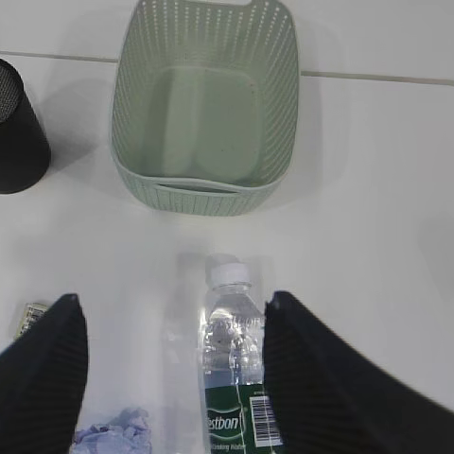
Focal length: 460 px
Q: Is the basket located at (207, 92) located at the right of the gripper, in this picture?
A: yes
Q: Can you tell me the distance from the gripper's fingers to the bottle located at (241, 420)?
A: roughly 239 mm
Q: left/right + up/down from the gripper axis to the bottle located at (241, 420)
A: 49 mm right and 193 mm down
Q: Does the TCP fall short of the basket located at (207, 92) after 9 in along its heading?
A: yes
